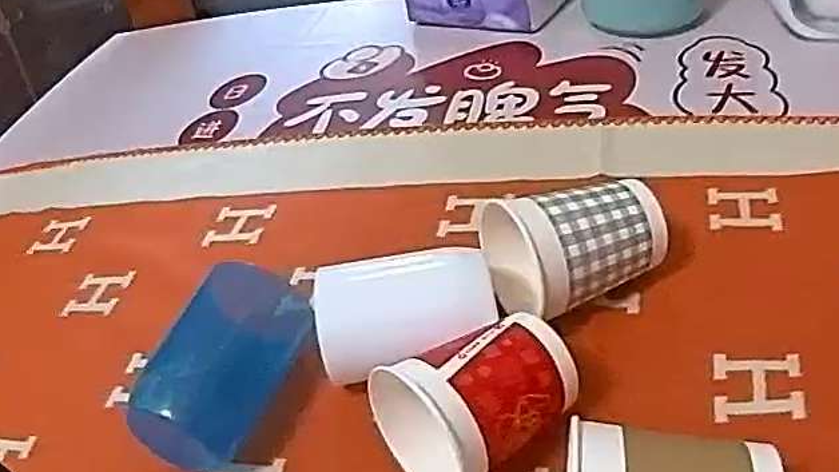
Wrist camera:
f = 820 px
Of the red paper cup located at (x=472, y=401) or the blue plastic cup located at (x=211, y=383), which would a left-moving sweep hit last?
Answer:
The blue plastic cup
Sweeping the gripper from the image's right edge toward its left edge, which object does it meet first, the blue plastic cup located at (x=211, y=383) or the red paper cup located at (x=472, y=401)?
Answer:
The red paper cup
Which of the blue plastic cup located at (x=211, y=383) or the white cup located at (x=382, y=310) has the larger y coordinate if y increases downward in the image?
Answer:
The blue plastic cup
